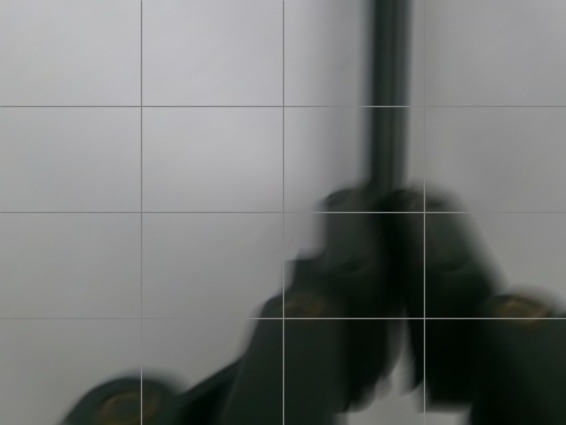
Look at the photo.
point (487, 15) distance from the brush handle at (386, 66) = 45 millimetres
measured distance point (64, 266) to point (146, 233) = 21 millimetres
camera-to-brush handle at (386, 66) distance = 83 millimetres
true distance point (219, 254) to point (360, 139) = 43 millimetres
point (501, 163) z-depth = 116 millimetres
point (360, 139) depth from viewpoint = 117 millimetres
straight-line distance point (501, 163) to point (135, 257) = 89 millimetres
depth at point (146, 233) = 123 millimetres
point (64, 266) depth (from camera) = 125 millimetres
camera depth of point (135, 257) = 124 millimetres
